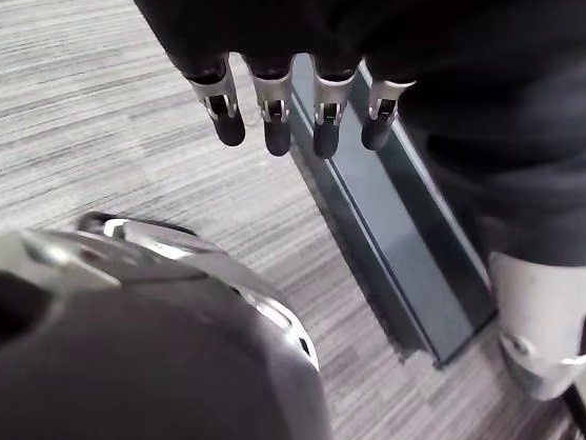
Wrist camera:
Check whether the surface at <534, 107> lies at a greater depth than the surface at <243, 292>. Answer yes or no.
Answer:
No
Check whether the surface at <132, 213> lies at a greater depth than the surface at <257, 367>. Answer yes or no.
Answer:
Yes
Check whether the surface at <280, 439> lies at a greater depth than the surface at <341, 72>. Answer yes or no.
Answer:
Yes
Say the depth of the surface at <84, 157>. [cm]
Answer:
57.5 cm
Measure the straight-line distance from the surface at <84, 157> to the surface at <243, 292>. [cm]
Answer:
50.3 cm
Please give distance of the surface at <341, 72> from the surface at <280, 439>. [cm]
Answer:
16.0 cm
